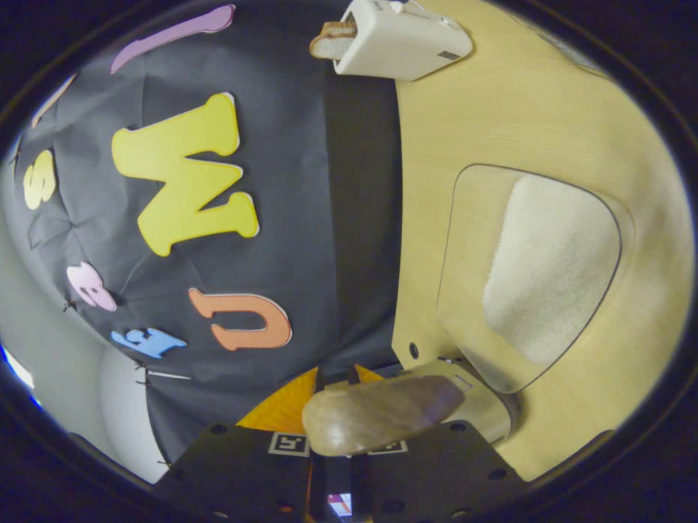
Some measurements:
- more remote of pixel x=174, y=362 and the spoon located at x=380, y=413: pixel x=174, y=362
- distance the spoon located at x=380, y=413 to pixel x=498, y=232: 14.1 in
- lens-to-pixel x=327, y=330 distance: 30.1 in
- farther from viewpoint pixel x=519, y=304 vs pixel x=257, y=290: pixel x=257, y=290
